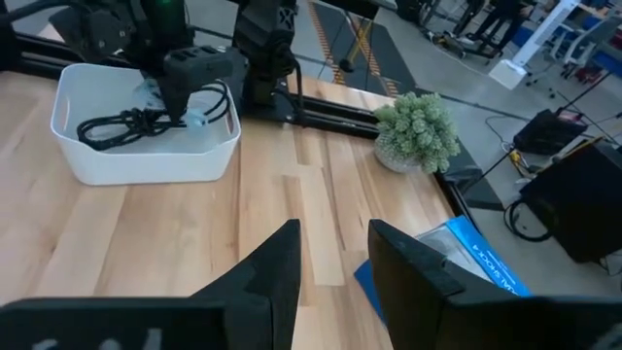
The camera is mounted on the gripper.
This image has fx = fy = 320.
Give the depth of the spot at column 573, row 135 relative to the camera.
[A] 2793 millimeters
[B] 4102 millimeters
A
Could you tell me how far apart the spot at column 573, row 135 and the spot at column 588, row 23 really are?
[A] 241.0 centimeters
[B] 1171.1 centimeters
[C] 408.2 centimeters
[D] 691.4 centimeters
A
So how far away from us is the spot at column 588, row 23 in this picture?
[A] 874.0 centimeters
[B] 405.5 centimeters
B
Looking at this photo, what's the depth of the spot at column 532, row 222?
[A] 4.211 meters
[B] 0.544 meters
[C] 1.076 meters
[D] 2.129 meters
D
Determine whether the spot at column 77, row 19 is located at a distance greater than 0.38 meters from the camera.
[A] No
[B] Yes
A
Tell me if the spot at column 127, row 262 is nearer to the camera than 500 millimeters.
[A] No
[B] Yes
B
